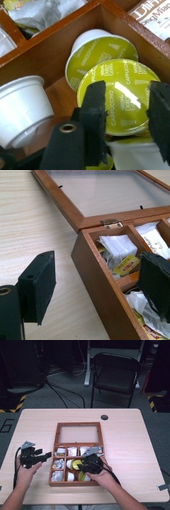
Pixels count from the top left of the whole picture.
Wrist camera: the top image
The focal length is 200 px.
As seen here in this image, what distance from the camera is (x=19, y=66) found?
13.8cm

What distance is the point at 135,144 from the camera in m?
0.087

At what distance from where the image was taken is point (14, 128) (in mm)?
121

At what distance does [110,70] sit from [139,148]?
2.17 inches

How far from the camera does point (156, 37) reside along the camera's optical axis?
0.116m

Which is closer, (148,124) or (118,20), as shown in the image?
(148,124)

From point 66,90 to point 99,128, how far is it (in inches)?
3.86

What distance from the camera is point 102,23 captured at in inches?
5.93

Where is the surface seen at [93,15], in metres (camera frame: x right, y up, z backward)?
(0.006, 0.050, -0.142)

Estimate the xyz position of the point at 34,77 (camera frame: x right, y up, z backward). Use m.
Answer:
(-0.033, 0.005, -0.136)

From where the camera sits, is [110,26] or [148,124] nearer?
[148,124]

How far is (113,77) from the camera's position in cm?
11.9

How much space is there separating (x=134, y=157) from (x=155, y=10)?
0.113 m

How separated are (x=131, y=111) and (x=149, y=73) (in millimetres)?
35

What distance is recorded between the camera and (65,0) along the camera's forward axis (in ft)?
0.516

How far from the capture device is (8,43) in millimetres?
144

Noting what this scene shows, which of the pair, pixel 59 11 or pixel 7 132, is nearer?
pixel 7 132
